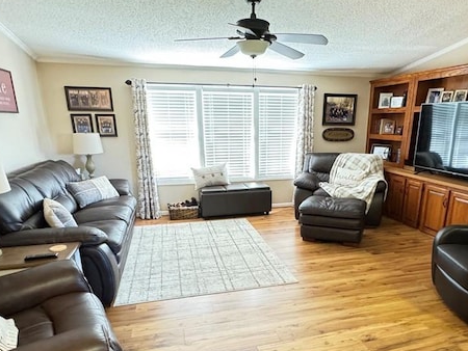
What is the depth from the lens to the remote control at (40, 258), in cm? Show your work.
Opposite edges: (24, 259), (58, 255)
True size across the line of sight ≈ 22.5 cm
Size in pixels = sqrt((58 - 24)^2 + (259 - 255)^2) = 34 px
Focal length ≈ 320 px
Depth = focal length * true size / size in pixels = 320 * 22.5 / 34 = 211.8 cm
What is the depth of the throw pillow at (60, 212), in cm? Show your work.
Opposite edges: (43, 199), (77, 225)
True size across the line of sight ≈ 36.7 cm
Size in pixels = sqrt((77 - 43)^2 + (225 - 199)^2) = 43 px
Depth = focal length * true size / size in pixels = 320 * 36.7 / 43 = 273.1 cm
